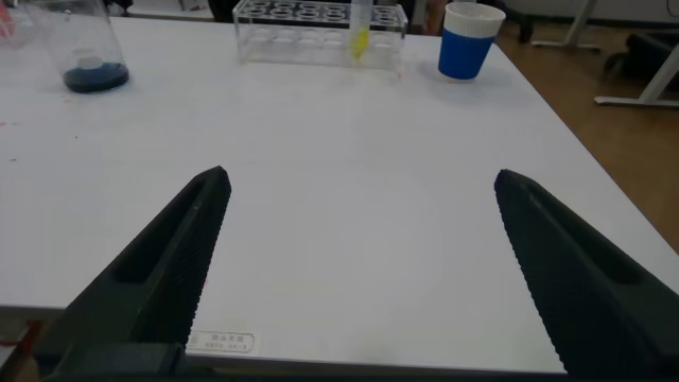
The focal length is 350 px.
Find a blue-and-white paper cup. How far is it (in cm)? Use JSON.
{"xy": [472, 22], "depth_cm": 43.3}
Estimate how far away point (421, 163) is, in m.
0.353
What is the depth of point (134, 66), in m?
0.487
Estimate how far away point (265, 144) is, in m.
0.364
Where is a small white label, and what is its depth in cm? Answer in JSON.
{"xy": [229, 343], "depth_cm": 20.9}
